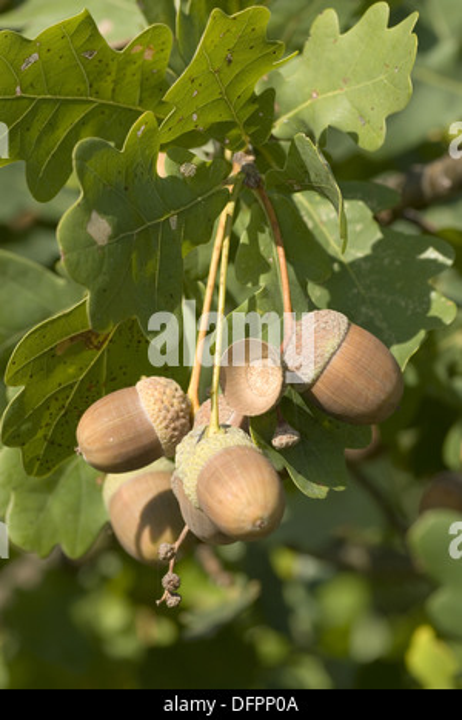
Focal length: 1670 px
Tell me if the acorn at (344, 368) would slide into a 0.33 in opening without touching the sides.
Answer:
No
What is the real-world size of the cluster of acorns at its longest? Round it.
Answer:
The length of the cluster of acorns is about 3 in.
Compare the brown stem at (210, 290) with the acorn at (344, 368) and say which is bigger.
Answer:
Out of the brown stem at (210, 290) and the acorn at (344, 368), the one that is bigger in person is the brown stem.
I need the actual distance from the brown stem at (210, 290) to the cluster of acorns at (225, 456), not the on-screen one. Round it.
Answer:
The straight-line distance between the brown stem at (210, 290) and the cluster of acorns at (225, 456) is 2 in.
